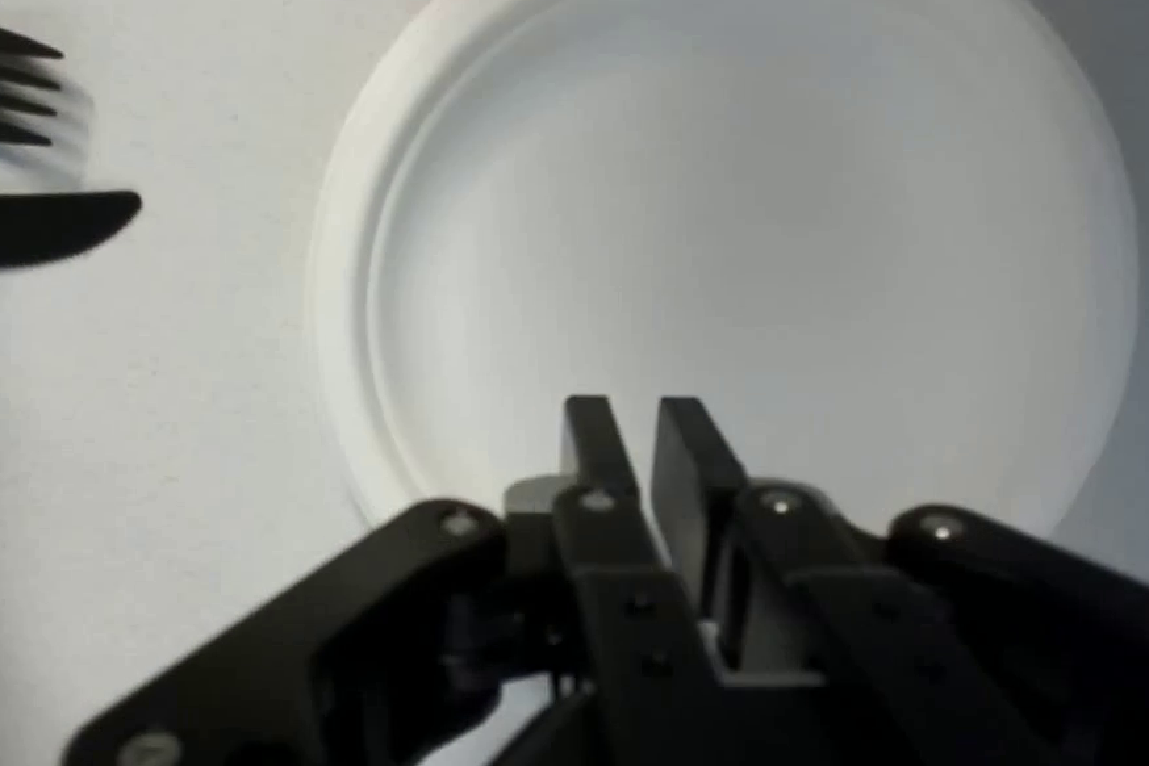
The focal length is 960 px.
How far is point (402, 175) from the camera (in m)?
0.18
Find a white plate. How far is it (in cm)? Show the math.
Location: (728, 179)
Edge pixels: (321, 201), (1132, 217)
Apparent span = sqrt((1132 - 321)^2 + (217 - 201)^2) = 811 px
Real span ≈ 14.7 cm
Distance = focal length * real span / apparent span = 960 * 14.7 / 811 = 17.4 cm
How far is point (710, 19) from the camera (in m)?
0.18
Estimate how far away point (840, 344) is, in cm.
18.7
